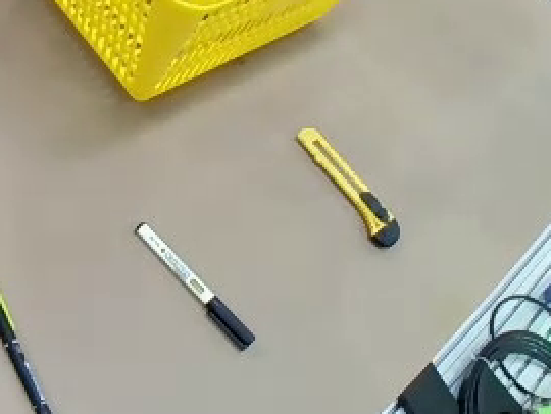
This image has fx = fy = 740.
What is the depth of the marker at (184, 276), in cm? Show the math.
Physical size ≈ 13.6 cm
Edge pixels: (138, 226), (248, 344)
Size in the image = √((248 - 138)² + (344 - 226)²) = 161 px
Distance = focal length × physical size / size in the image = 740 × 13.6 / 161 = 62.5 cm
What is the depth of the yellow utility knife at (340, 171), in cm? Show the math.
Physical size ≈ 14.1 cm
Edge pixels: (309, 129), (392, 243)
Size in the image = √((392 - 309)² + (243 - 129)²) = 141 px
Distance = focal length × physical size / size in the image = 740 × 14.1 / 141 = 74.0 cm
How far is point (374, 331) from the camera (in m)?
0.67
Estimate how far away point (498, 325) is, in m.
0.93
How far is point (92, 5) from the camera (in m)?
0.63
